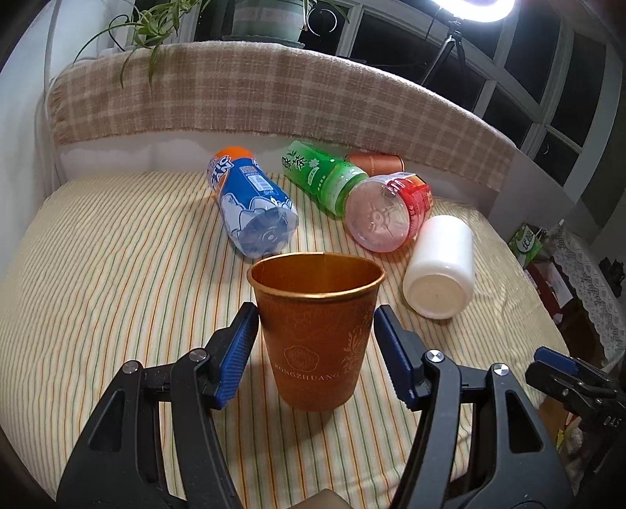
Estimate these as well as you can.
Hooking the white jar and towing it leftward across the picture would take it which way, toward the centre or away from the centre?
Toward the centre
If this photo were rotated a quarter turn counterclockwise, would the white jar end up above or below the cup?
Above
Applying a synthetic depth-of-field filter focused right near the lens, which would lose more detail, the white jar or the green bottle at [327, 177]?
The green bottle
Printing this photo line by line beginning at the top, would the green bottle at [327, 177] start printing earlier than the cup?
Yes
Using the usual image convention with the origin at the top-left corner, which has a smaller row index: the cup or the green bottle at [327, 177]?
The green bottle
